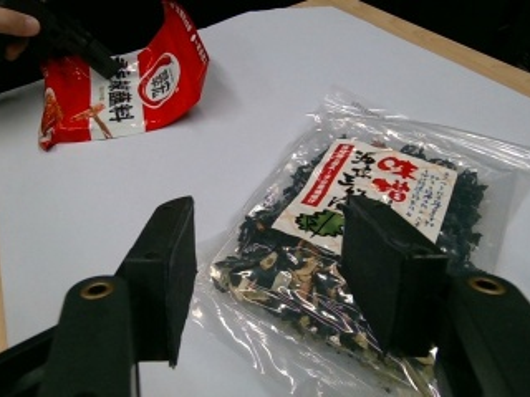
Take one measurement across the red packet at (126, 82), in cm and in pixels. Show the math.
Real size ~ 19.7 cm
Edges: (40, 128), (203, 43)
Size in the image = sqrt((203 - 40)**2 + (128 - 43)**2) = 184 px
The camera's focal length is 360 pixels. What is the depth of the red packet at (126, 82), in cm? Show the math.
Depth = focal length * real size / size in the image = 360 * 19.7 / 184 = 38.5 cm
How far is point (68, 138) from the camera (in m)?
0.381
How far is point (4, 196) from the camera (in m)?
0.341
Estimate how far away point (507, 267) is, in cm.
24.4
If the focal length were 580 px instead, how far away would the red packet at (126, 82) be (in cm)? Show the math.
Depth = focal length * real size / size in the image = 580 * 19.7 / 184 = 62.1 cm
